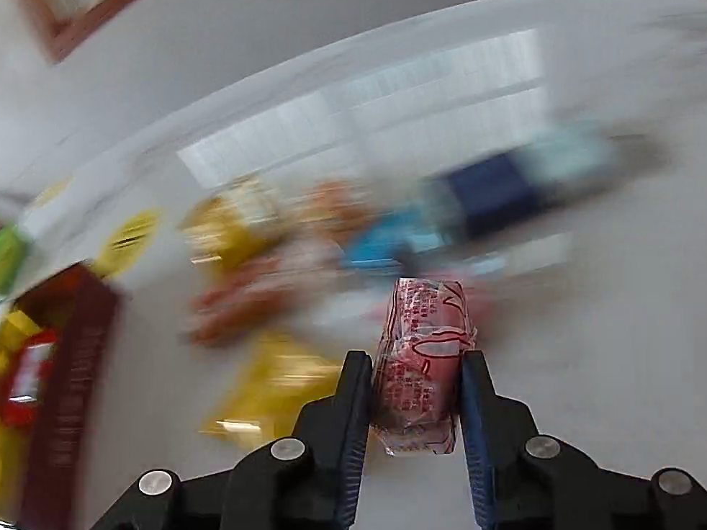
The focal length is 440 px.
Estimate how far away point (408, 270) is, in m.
0.23
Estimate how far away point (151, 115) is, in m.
1.17
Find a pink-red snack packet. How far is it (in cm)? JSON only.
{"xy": [426, 334], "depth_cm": 10.6}
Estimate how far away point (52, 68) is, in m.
0.98
